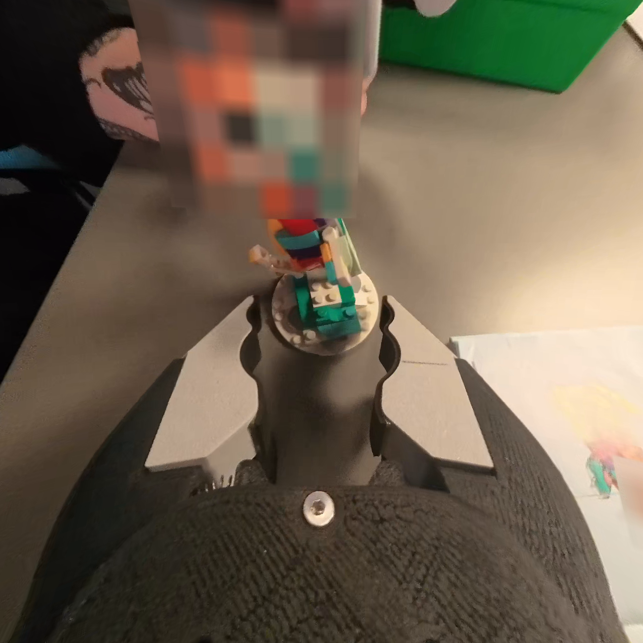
From the camera, how far is the spot at pixel (150,372)?
The depth is 0.152 metres.
Tell me which of the spot at pixel (345,413) and the spot at pixel (616,130) sits nearer to the lens.
That's the spot at pixel (345,413).
Identify the one closer to the camera: the spot at pixel (557,419) or the spot at pixel (372,487).
The spot at pixel (372,487), I think.
How far is the spot at pixel (441,388) from where the picture was taken?
About 0.080 metres from the camera.
Tell me how far into the scene the spot at pixel (345,581) sits, measured from the camera.
I'd say 0.042 metres.
